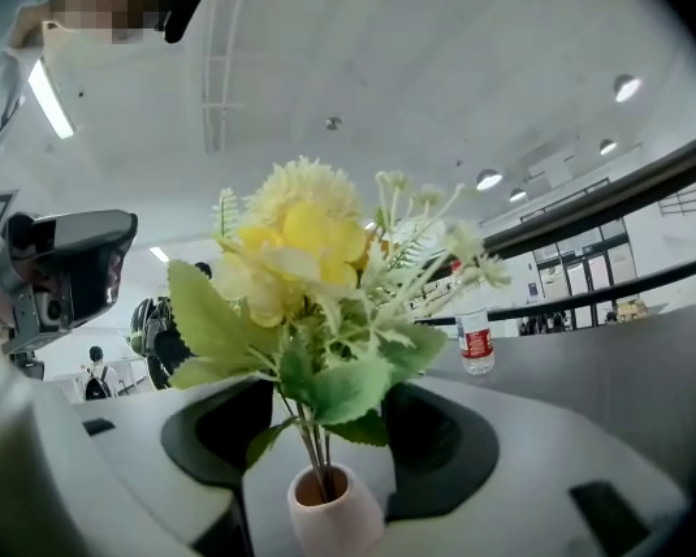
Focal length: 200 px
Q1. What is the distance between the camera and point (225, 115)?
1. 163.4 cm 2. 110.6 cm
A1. 1.

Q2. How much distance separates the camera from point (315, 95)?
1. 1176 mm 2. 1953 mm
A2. 2.

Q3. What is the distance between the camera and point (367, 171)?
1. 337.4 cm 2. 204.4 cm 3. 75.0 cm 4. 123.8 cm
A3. 1.

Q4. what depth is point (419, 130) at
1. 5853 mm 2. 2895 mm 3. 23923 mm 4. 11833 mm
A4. 2.

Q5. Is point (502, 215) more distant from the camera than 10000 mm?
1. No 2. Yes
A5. 1.

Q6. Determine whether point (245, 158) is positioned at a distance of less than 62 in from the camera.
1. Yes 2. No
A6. 2.

